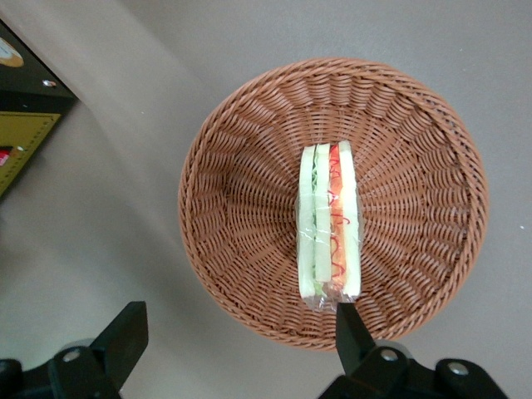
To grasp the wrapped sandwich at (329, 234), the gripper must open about 0.051 m.
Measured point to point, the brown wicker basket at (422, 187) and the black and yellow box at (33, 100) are 0.401 m apart.
